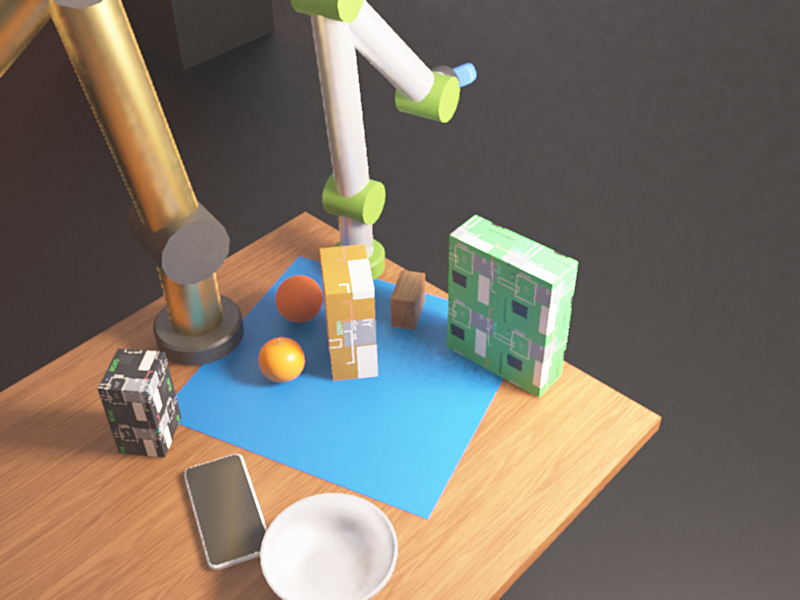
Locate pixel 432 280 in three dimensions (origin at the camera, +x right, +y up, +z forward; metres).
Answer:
(0.086, 0.052, 2.454)

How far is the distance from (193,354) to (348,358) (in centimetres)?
22.8

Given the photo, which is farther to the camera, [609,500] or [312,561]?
[609,500]

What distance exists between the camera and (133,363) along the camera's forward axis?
1.176m

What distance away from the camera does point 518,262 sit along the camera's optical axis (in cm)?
118.5

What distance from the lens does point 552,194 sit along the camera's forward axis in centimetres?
274.4

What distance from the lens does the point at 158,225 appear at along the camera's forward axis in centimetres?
120.8

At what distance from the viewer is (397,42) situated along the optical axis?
49.67 inches

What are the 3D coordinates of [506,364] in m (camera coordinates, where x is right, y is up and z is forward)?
(0.150, -0.091, 1.298)

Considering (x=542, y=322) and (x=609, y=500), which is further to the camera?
(x=609, y=500)

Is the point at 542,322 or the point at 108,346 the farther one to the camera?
the point at 108,346

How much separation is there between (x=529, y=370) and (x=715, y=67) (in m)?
2.453

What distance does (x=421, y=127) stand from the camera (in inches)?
119.90

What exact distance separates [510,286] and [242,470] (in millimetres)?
422

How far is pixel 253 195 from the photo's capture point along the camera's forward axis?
108.87 inches

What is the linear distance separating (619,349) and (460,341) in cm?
101.1

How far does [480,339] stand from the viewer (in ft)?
4.289
